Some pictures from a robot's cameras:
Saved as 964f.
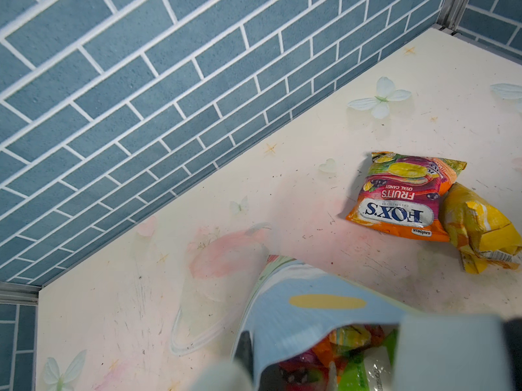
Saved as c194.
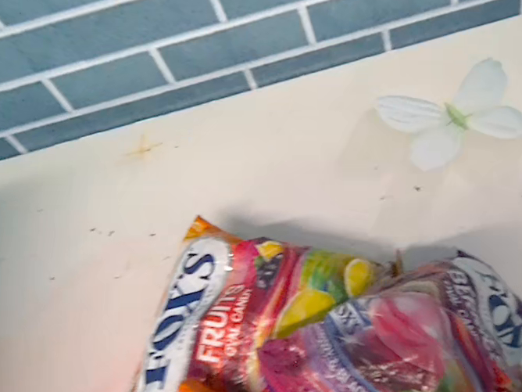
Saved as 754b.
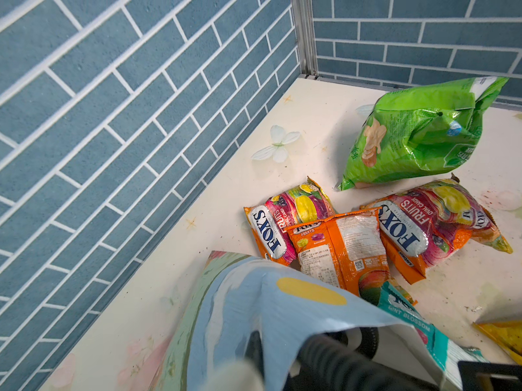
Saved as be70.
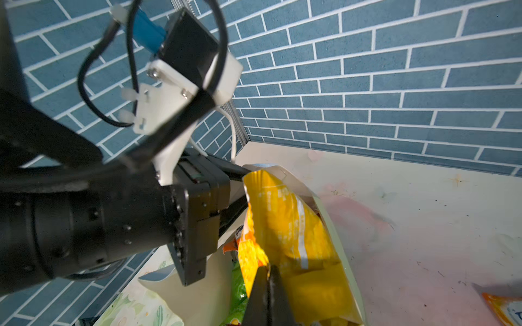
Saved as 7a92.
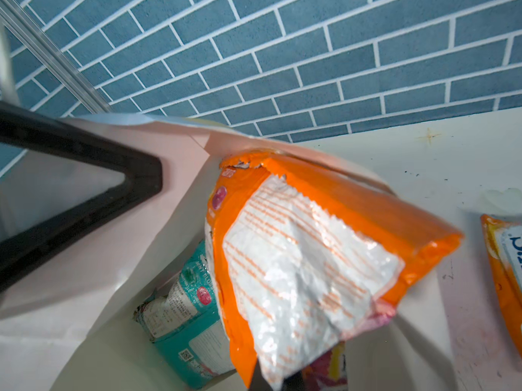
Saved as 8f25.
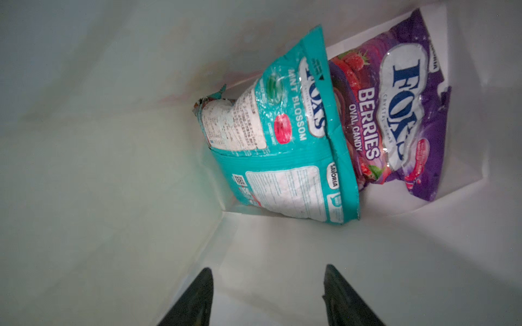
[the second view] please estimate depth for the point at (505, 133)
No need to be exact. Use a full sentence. The picture puts the point at (505, 133) at a depth of 0.35 meters.
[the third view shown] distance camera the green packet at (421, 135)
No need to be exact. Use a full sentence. The green packet at (421, 135) lies at roughly 0.27 meters from the camera.
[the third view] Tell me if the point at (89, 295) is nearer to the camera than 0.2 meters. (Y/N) N.
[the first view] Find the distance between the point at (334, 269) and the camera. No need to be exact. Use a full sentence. The point at (334, 269) sits 0.36 meters from the camera.
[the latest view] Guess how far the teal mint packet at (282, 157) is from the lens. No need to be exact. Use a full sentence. Seen from the camera, the teal mint packet at (282, 157) lies at a depth of 0.15 meters.
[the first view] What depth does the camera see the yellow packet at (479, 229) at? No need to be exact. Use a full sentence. The camera is separated from the yellow packet at (479, 229) by 0.27 meters.
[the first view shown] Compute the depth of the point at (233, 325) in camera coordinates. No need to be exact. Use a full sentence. The range from the camera to the point at (233, 325) is 0.36 meters.
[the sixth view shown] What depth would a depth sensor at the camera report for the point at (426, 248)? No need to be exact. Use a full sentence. Seen from the camera, the point at (426, 248) lies at a depth of 0.14 meters.
